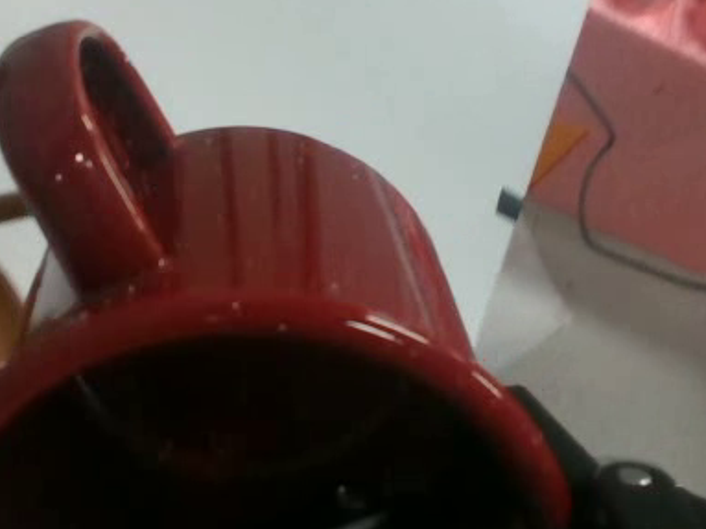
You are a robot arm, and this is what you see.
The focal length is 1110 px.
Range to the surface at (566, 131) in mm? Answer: 1198 millimeters
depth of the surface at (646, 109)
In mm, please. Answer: 1153 millimeters
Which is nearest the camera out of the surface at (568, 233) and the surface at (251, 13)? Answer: the surface at (251, 13)
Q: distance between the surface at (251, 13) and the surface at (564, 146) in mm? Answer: 679 millimeters
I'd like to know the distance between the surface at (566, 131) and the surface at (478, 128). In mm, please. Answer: 598 millimeters
